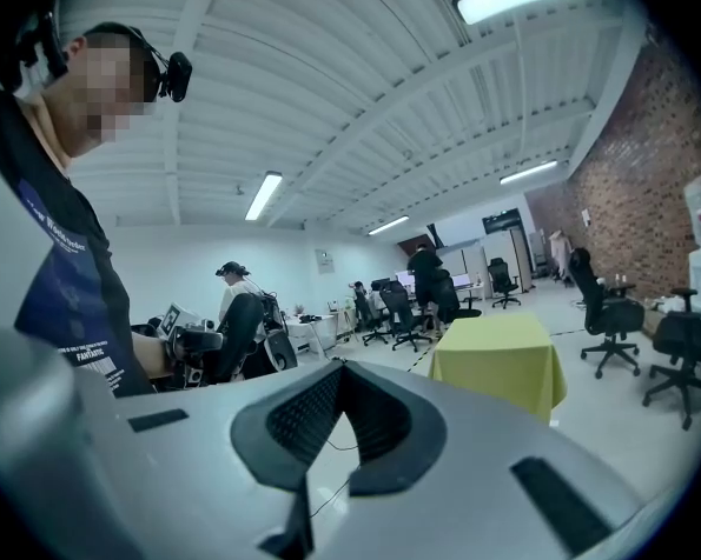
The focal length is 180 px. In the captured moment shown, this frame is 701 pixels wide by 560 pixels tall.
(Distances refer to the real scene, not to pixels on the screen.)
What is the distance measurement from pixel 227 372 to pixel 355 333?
3.897m

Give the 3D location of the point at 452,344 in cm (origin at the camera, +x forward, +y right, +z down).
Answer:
(89.6, 57.6, 35.9)

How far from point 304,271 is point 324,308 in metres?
0.945

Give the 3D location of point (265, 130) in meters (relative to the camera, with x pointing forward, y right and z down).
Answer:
(1.420, -0.875, -1.586)

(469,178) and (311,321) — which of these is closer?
(311,321)

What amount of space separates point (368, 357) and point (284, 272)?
7.551 feet

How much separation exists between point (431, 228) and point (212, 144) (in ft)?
22.201

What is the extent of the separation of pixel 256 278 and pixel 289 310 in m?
0.875

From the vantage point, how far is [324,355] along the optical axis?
277.5 centimetres

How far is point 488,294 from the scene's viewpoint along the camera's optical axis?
14.403 feet

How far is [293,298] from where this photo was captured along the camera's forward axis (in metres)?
3.546

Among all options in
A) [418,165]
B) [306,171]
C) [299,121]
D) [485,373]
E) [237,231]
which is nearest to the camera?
[485,373]

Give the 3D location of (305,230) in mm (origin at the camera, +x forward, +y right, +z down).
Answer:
(4035, -1053, -1187)

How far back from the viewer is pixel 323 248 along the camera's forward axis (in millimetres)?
4164

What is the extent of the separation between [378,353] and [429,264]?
1.659 m

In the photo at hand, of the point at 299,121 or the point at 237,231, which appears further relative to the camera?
the point at 237,231

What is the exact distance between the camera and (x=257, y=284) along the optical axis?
10.163ft

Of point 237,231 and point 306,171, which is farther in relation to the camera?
point 237,231

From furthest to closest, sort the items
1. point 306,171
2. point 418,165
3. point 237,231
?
point 237,231 > point 418,165 > point 306,171

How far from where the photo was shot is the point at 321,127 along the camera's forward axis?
62.32 inches

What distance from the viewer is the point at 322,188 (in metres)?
2.889

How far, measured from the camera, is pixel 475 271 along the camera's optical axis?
4.598 metres

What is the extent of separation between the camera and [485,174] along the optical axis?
2.943 metres
